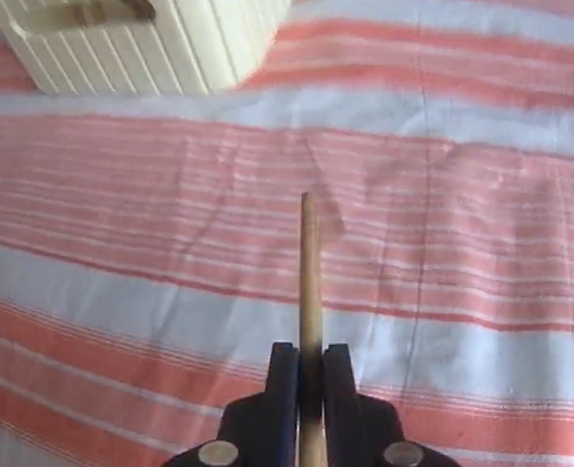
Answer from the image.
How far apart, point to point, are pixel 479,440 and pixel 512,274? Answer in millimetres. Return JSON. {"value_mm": 62}
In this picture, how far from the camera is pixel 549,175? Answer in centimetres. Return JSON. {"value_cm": 18.5}
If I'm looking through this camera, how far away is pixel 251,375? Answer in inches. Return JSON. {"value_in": 6.6}
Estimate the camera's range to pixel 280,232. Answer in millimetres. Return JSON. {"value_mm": 196}
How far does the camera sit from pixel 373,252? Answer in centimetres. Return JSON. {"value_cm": 18.4}
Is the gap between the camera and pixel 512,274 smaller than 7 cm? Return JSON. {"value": false}
